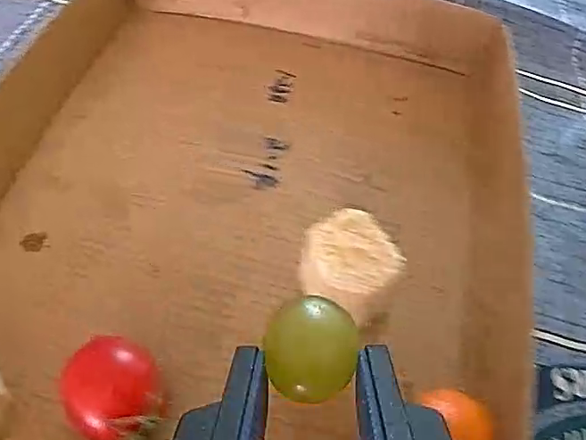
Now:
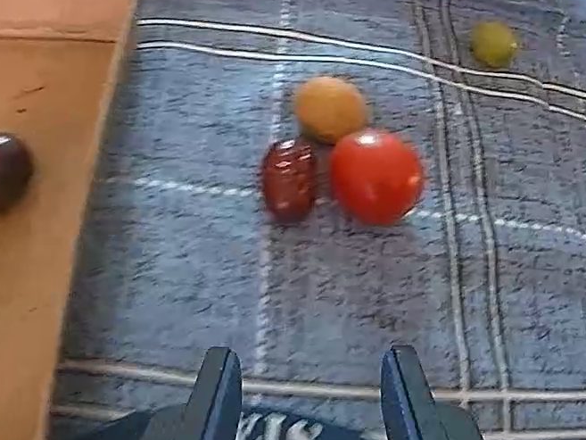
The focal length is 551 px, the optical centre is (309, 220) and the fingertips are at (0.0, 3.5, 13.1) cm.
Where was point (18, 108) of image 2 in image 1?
[391, 110]
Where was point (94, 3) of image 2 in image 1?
[455, 35]
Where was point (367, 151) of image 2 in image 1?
out of view
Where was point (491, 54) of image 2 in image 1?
out of view
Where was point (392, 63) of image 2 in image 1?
out of view
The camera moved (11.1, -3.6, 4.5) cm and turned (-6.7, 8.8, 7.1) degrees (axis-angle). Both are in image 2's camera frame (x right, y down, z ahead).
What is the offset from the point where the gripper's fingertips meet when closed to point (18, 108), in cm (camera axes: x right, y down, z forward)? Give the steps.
Same point in image 1: (391, 110)
Lens distortion: too large to triangulate
Estimated depth: about 20.0 cm
Right of the camera: about -11.9 cm
Down from the camera: about -4.6 cm
Offset = (right, down, depth) - fingertips = (-11.9, -4.6, 20.0) - (0.0, 3.5, 13.1) = (-11.9, -8.1, 6.9) cm
If I closed now, would that point be between the fingertips? no
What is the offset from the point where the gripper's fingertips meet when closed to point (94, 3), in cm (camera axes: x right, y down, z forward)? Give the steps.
Same point in image 1: (455, 35)
Lens distortion: too large to triangulate
Estimated depth: about 20.7 cm
Right of the camera: about -9.1 cm
Down from the camera: about -9.1 cm
Offset = (right, down, depth) - fingertips = (-9.1, -9.1, 20.7) - (0.0, 3.5, 13.1) = (-9.1, -12.6, 7.6) cm
If I closed now, would that point be between the fingertips? no
